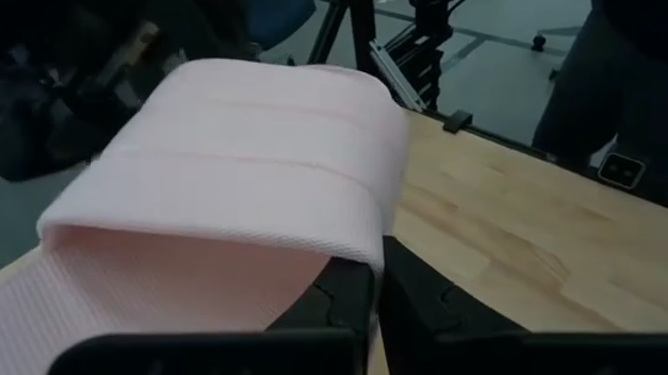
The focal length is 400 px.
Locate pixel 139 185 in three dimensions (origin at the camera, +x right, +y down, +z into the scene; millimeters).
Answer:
(-49, 0, 100)

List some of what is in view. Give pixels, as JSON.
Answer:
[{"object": "strap band", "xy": [251, 148]}]

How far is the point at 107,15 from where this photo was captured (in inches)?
7.21

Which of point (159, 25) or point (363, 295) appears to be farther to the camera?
point (159, 25)

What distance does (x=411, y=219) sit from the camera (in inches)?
21.62

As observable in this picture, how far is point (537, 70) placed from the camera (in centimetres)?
199.2

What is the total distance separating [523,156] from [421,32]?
325mm

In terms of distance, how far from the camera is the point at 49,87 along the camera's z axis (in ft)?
0.647

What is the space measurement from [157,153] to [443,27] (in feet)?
2.587

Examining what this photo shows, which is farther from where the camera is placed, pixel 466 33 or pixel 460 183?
pixel 466 33

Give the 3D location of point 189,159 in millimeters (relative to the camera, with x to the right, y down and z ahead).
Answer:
(-38, -7, 106)

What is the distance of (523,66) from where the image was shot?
6.686 ft

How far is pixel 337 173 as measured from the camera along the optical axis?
107 mm

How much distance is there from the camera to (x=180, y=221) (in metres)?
0.092

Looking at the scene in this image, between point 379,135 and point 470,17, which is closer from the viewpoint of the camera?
point 379,135

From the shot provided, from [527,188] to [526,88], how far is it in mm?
1568

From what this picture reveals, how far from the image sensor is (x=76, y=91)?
20.0cm

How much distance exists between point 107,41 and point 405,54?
63.1 cm
